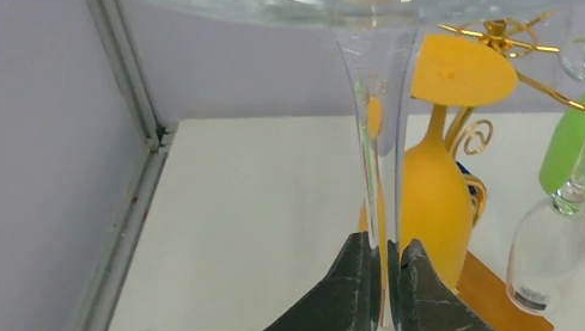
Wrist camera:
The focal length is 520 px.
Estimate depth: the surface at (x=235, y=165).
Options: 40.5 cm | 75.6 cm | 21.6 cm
75.6 cm
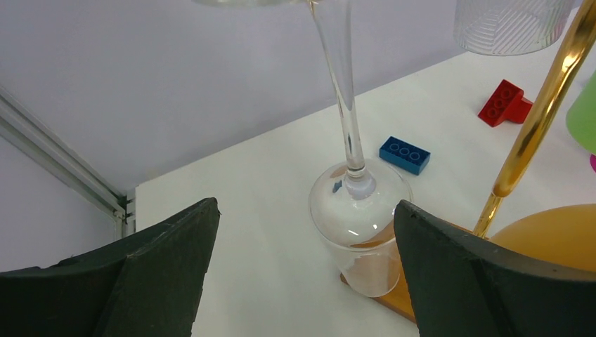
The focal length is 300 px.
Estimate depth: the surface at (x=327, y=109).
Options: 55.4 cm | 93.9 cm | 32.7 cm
55.4 cm
